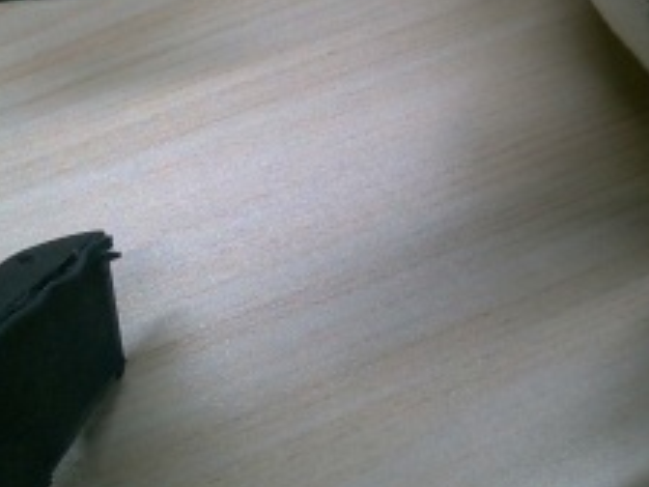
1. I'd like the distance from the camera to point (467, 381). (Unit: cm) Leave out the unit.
9.5
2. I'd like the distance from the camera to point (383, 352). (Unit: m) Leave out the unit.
0.098
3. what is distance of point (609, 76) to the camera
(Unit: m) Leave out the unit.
0.116
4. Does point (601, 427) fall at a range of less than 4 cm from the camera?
no
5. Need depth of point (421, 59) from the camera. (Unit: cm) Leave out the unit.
12.1
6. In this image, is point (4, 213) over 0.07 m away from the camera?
yes
